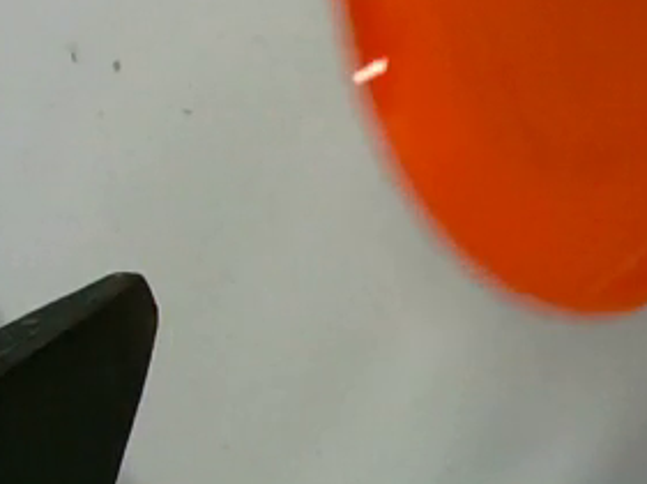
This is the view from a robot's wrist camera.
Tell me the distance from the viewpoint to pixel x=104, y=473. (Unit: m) About 0.138 m
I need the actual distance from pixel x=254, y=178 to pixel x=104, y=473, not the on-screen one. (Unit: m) About 0.282 m
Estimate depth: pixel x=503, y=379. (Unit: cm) About 36.3 cm
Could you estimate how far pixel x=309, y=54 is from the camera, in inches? About 15.8 in
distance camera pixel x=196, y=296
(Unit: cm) About 42.8 cm
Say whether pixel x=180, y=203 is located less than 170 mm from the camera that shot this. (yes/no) No
